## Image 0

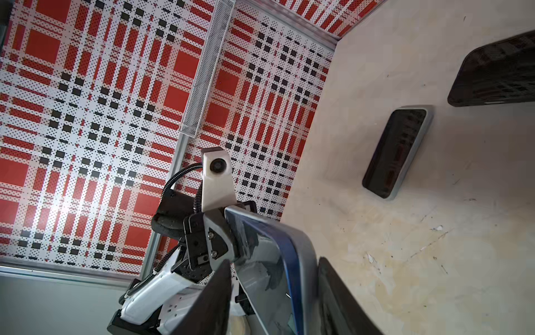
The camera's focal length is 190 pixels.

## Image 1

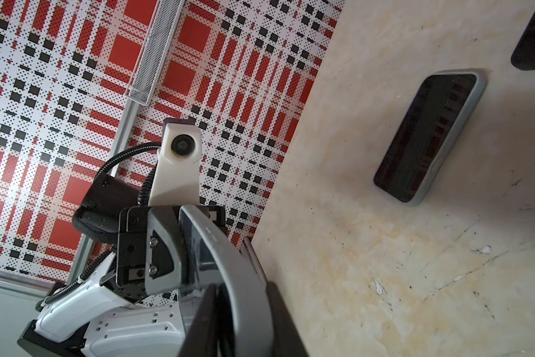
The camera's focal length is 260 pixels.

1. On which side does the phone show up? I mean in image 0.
right
